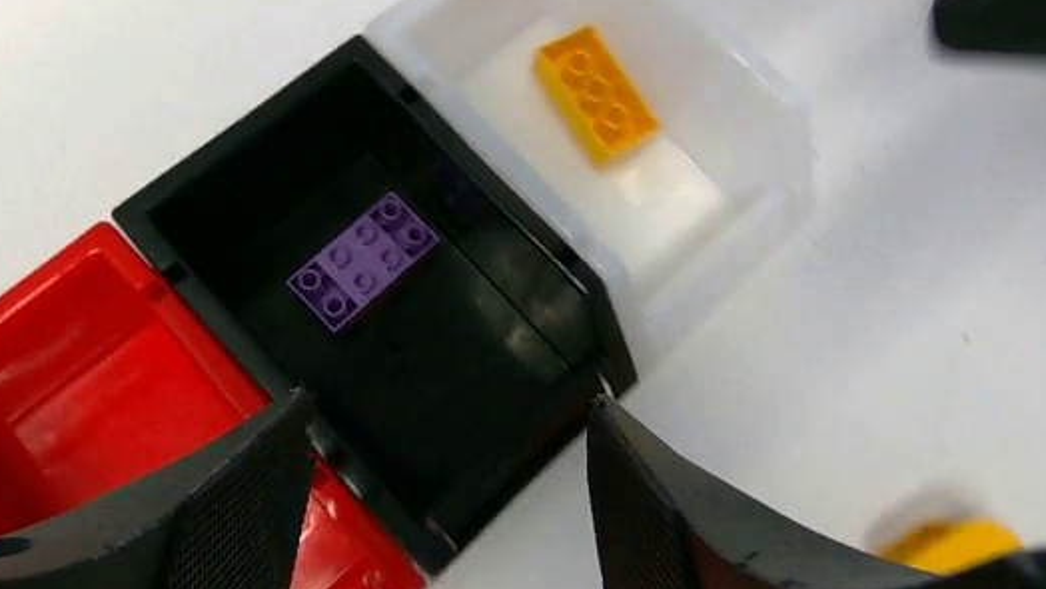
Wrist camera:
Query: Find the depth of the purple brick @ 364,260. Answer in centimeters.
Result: About 34.7 cm.
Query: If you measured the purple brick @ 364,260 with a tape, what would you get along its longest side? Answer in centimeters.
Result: About 6.3 cm.
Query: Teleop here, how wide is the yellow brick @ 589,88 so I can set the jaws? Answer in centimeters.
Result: About 3.6 cm.
